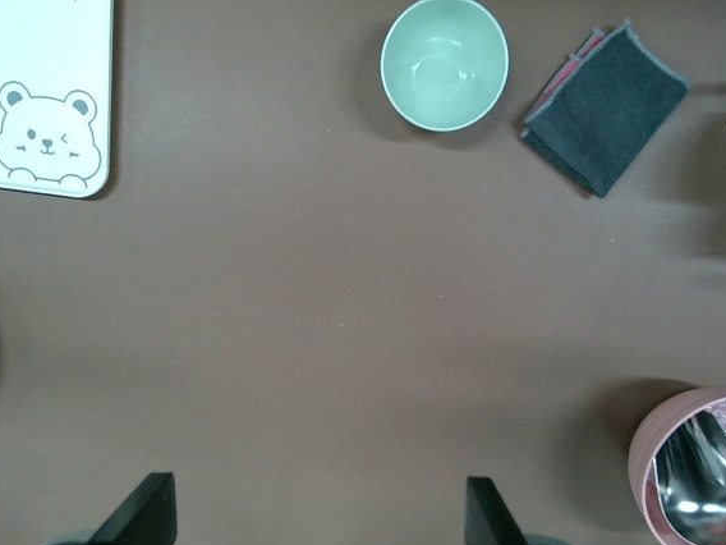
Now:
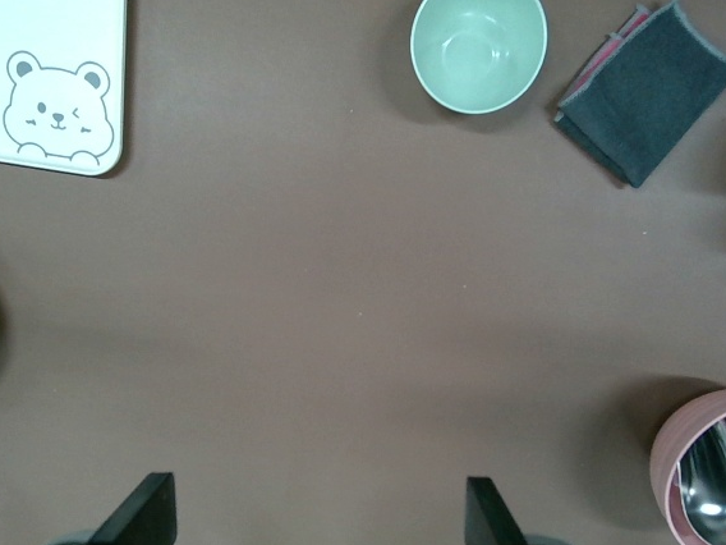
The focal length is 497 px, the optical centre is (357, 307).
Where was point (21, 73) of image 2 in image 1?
[11, 102]
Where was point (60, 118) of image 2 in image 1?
[49, 143]
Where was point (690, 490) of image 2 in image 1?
[668, 489]
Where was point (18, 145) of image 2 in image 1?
[9, 170]
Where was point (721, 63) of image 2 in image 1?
[674, 80]
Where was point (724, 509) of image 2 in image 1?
[700, 506]
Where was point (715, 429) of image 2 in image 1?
[687, 428]
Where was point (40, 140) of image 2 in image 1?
[29, 165]
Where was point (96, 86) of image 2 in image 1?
[84, 113]
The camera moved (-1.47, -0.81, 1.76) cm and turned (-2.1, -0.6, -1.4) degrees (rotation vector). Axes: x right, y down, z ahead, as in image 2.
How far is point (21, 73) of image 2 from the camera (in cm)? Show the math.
In image 1: (11, 102)
Lens distortion: small
With the camera's turn undone = (11, 102) rotated by (2.1, 0.6, 1.4) degrees = (18, 73)
Disparity in x = 18 - 21 = -3 px, too small to triangulate
Depth by eye ≈ 49.6 cm
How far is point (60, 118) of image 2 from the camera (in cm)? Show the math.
In image 1: (49, 143)
Lens distortion: small
With the camera's turn undone = (49, 143) rotated by (2.1, 0.6, 1.4) degrees = (57, 116)
Disparity in x = 57 - 60 = -3 px, too small to triangulate
Depth by eye ≈ 50.5 cm
